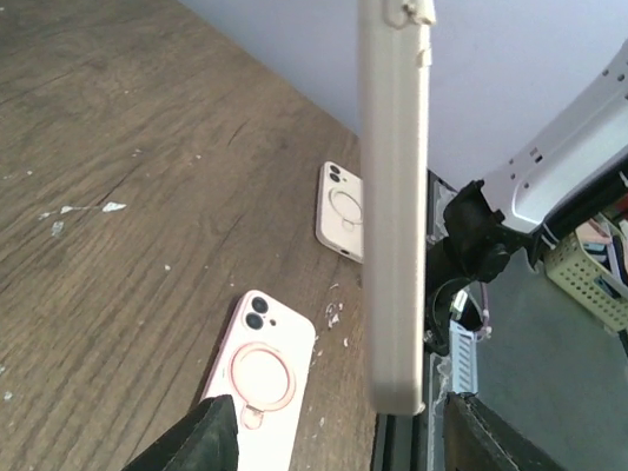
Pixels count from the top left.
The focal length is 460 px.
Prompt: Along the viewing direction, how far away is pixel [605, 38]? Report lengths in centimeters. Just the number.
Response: 65.0

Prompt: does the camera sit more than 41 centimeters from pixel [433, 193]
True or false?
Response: true

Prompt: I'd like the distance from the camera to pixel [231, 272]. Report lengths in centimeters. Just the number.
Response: 42.5

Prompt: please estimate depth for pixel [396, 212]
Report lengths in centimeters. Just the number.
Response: 8.8

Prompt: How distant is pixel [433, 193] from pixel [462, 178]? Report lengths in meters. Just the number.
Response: 0.091

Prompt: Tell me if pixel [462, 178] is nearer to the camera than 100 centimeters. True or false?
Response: true

